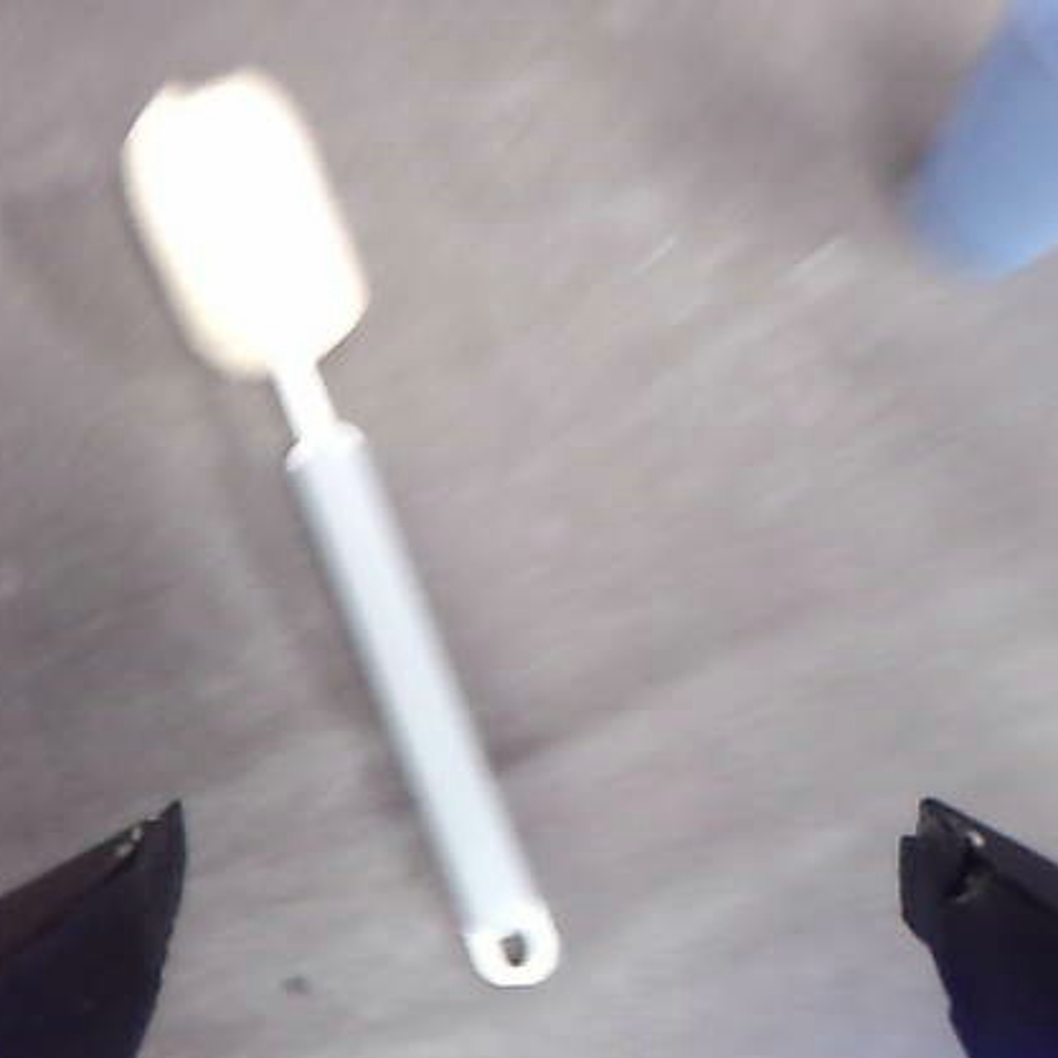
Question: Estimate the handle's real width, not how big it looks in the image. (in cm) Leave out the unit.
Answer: 2.1

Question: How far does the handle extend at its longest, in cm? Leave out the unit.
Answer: 17.2

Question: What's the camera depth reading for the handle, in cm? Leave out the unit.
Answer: 31.7

